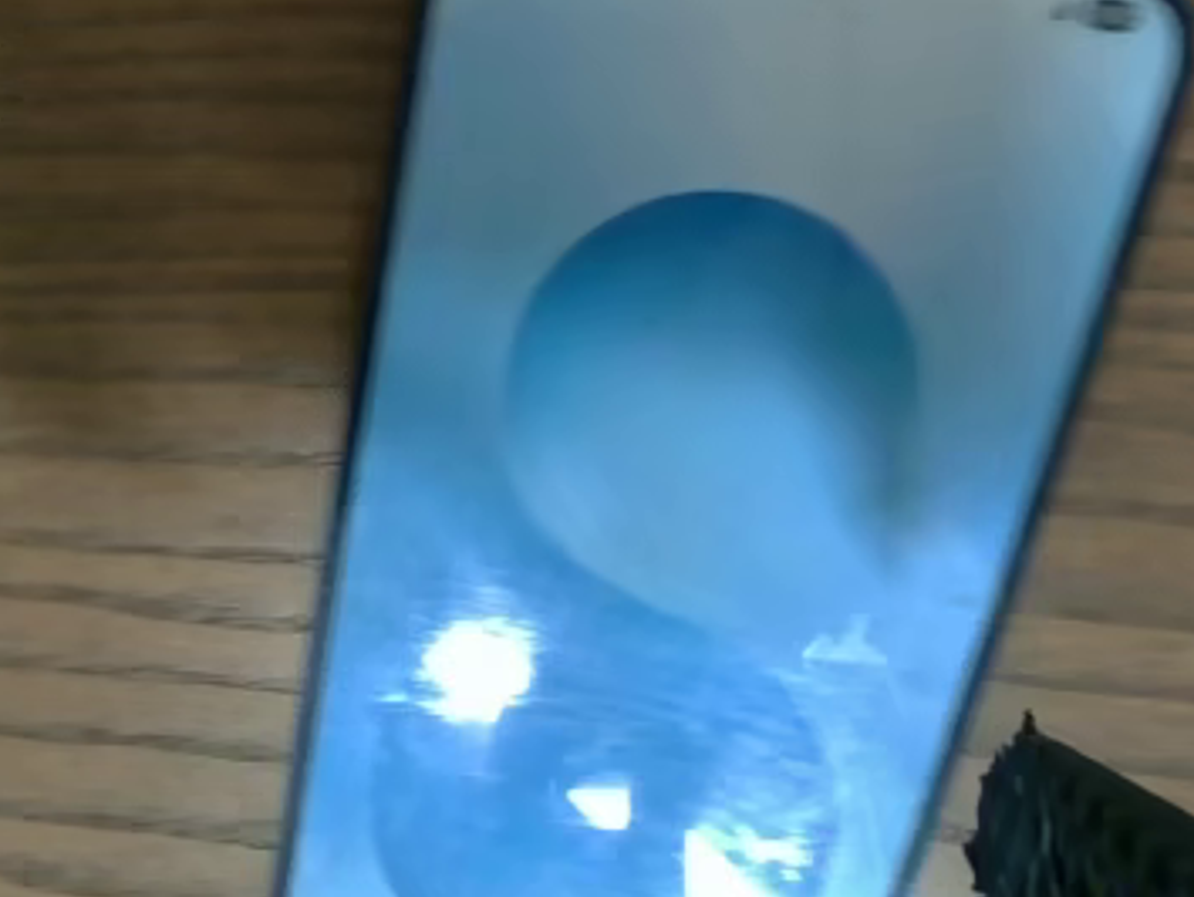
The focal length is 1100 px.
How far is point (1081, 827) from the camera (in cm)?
8.3
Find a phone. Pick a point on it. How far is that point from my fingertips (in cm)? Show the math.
Where the fingertips would meet: at (453, 800), depth ~ 9.5 cm
Phone: at (787, 112), depth ~ 10.7 cm
Forward = object depth - fingertip depth = 10.7 - 9.5 = 1.2 cm
Right of the fingertips ~ 3.3 cm
Down from the fingertips ~ -6.3 cm
Distance = sqrt(forward**2 + right**2 + down**2) = sqrt(1.2**2 + 3.3**2 + (-6.3)**2) = 7.2 cm
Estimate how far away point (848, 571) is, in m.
0.120
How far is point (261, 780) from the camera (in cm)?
14.2
